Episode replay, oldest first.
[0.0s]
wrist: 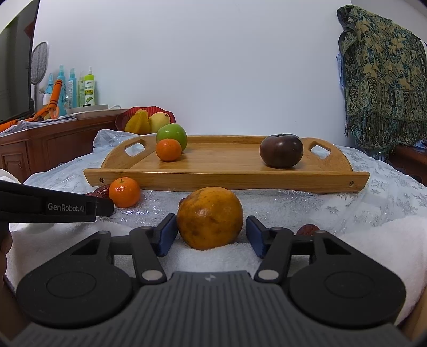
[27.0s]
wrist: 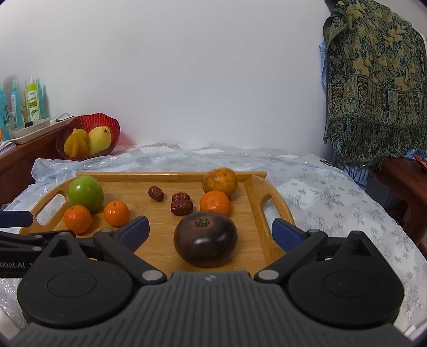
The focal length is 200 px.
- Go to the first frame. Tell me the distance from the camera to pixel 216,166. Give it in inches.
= 11.4
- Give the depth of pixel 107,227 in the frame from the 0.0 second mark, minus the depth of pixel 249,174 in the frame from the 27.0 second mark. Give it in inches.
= -7.4
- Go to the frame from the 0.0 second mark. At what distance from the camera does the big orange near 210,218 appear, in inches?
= 4.6
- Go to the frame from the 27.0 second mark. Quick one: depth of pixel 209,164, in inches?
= 17.8
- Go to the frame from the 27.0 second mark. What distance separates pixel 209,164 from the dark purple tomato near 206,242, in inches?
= 11.4
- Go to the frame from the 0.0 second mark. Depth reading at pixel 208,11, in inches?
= 24.8
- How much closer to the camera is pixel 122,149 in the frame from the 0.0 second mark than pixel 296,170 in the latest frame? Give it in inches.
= 5.1
